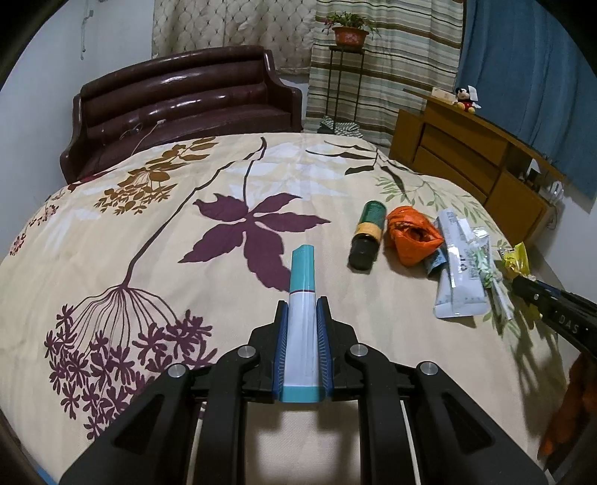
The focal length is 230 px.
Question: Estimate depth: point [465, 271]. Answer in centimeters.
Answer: Roughly 14.3 centimeters.

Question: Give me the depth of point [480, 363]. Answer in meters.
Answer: Roughly 0.113 meters from the viewpoint.

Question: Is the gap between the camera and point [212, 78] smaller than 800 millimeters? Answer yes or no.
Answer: No.

